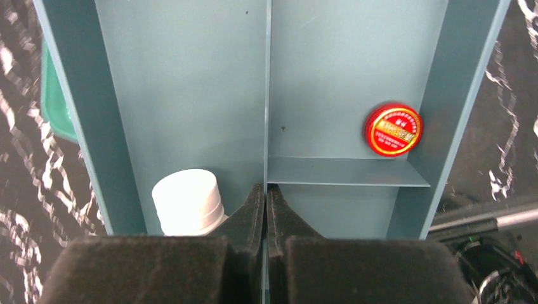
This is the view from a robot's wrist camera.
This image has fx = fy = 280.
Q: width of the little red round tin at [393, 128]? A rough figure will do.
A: 1 in
